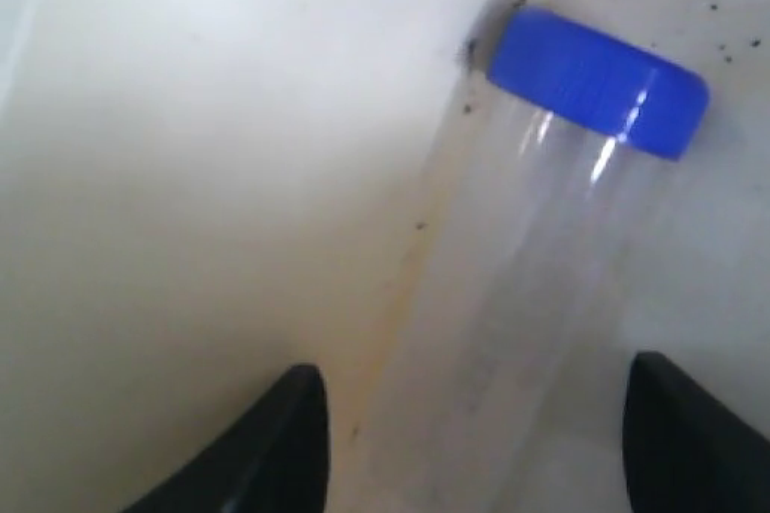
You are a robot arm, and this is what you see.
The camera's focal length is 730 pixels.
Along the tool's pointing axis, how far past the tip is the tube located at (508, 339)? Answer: roughly 1.5 centimeters
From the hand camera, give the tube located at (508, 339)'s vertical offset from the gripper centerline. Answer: up: 0.7 centimeters
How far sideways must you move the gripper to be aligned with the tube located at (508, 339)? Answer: right: 0.5 centimeters
